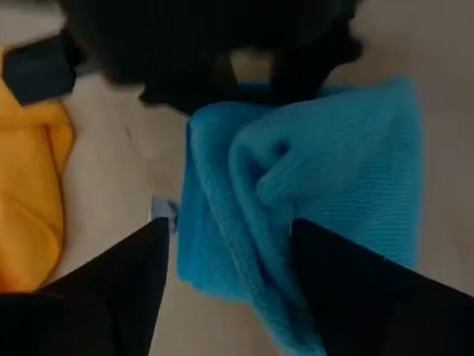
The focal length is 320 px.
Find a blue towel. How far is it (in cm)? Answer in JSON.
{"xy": [314, 159], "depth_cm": 10.8}
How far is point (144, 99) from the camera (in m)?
0.138
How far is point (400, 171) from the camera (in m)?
0.117
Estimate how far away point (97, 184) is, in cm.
18.8
